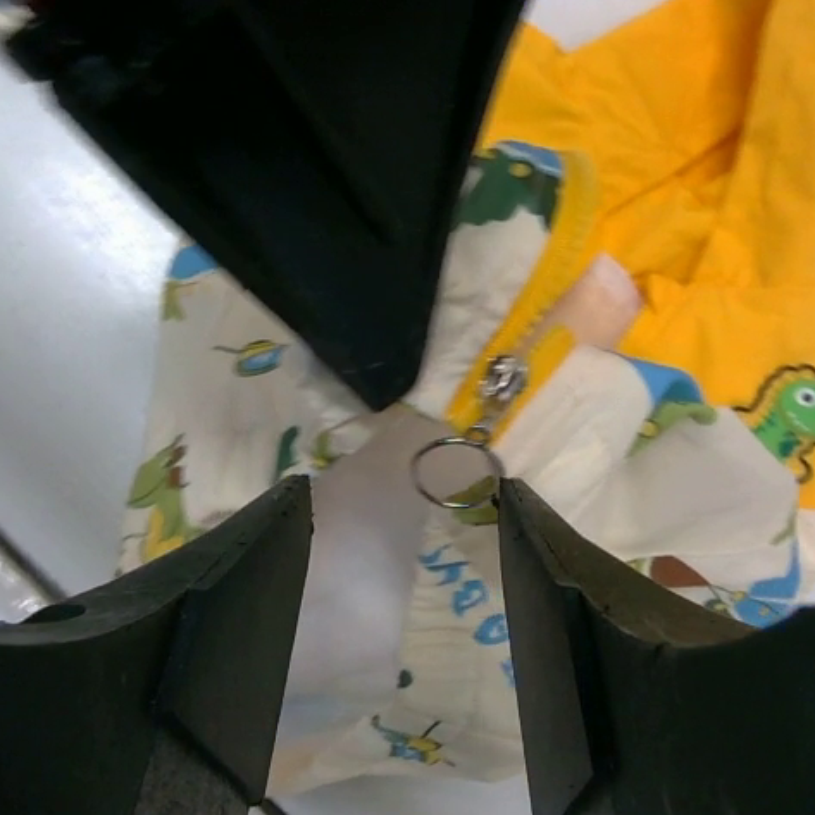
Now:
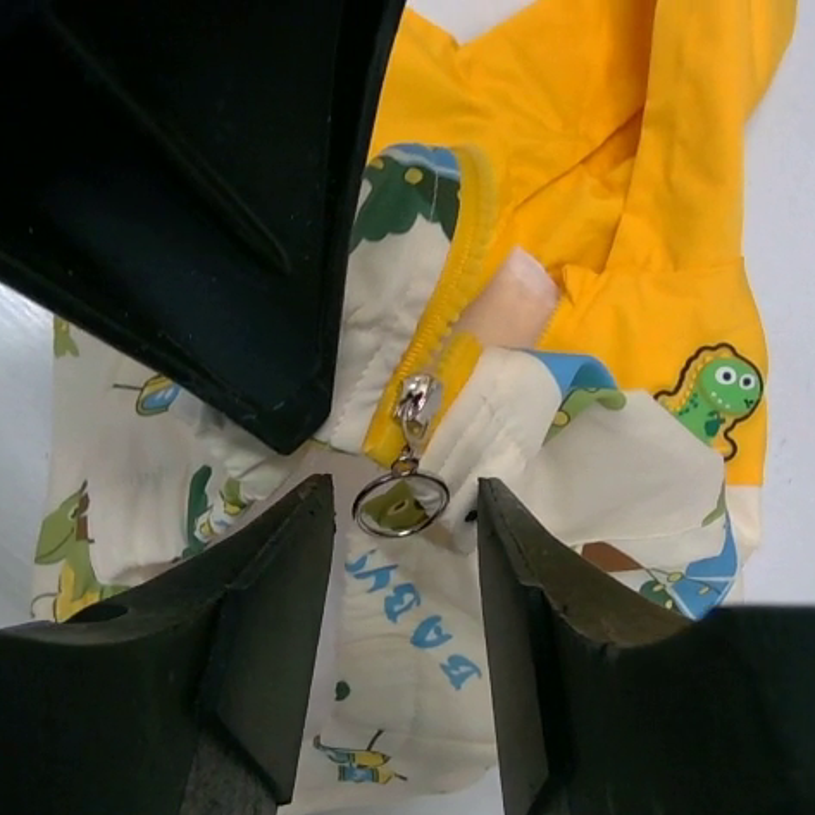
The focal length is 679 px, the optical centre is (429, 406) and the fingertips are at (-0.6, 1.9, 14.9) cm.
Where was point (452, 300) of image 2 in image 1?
[545, 289]
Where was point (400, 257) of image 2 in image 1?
[500, 243]
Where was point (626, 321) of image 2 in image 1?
[707, 334]
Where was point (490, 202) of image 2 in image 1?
[588, 201]
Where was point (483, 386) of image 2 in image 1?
[571, 377]
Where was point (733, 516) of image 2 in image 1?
[801, 539]
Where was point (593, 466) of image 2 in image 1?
[672, 477]
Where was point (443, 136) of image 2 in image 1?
[541, 139]
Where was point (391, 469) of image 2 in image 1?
[464, 438]
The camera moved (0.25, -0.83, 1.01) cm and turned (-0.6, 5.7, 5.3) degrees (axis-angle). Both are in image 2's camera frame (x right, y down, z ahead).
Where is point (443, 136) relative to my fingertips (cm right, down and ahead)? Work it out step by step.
In image 1: (541, 139)
Lens distortion: small
With the camera's turn undone = (541, 139) rotated by (0.6, -5.7, -5.3) degrees = (448, 127)
Disparity in y = 127 − 136 = -9 px, too small to triangulate
Estimated depth ≈ 33.9 cm
Right of the camera = (x − centre x) × depth ÷ focal length = (443 − 429) × 33.9 ÷ 679 = 0.7 cm
Down from the camera = (y − centre y) × depth ÷ focal length = (136 − 406) × 33.9 ÷ 679 = -13.5 cm
From the fingertips = (right, down, depth) − fingertips = (0.7, -13.5, 33.9) − (-0.6, 1.9, 14.9) = (1.3, -15.4, 19.0) cm
If I closed now, would that point be between the fingertips? no
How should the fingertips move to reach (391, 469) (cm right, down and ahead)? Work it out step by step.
In image 1: (464, 438)
Lens distortion: small
With the camera's turn undone = (464, 438) rotated by (0.6, -5.7, -5.3) degrees = (399, 431)
Disparity in y = 431 − 469 = -38 px
Pixels from centre = 431 − 406 = 25 px
Depth = (focal length × move down − pixels from centre × move ahead) ÷ disparity = (679 × (-0.83) − 25 × 1.01) ÷ (-38) = (-563.57 − 25.25) ÷ (-38) = -588.82 ÷ (-38) = 15.5 cm
Right of the camera = (x − centre x) × depth ÷ focal length = (391 − 429) × 15.5 ÷ 679 = -0.9 cm
Down from the camera = (y − centre y) × depth ÷ focal length = (469 − 406) × 15.5 ÷ 679 = 1.4 cm
From the fingertips = (right, down, depth) − fingertips = (-0.9, 1.4, 15.5) − (-0.6, 1.9, 14.9) = (-0.3, -0.5, 0.6) cm
If I closed now, would that point be between the fingertips? maybe
